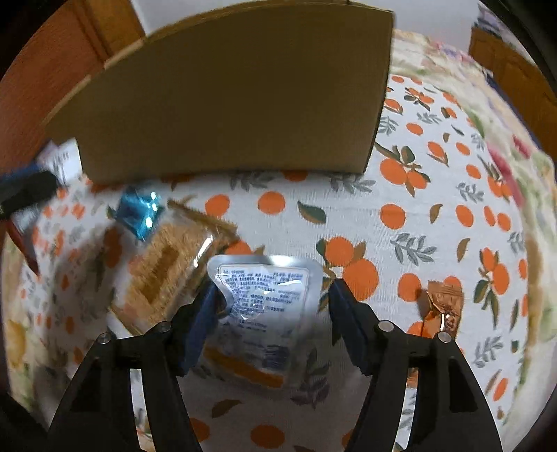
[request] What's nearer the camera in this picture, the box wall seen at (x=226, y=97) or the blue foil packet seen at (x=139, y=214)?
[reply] the box wall
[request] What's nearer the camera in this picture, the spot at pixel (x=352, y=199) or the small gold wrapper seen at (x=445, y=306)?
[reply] the small gold wrapper seen at (x=445, y=306)
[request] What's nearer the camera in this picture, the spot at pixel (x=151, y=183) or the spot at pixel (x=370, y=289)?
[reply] the spot at pixel (x=370, y=289)
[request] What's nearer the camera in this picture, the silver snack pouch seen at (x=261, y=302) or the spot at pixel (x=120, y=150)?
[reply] the silver snack pouch seen at (x=261, y=302)
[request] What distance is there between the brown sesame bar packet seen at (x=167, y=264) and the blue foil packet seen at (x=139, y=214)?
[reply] 6.6 centimetres
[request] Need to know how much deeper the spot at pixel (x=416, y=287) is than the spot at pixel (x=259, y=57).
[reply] 3.6 centimetres
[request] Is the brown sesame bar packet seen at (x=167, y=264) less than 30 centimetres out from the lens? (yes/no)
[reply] yes
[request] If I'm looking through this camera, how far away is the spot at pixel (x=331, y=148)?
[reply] 13.5 centimetres
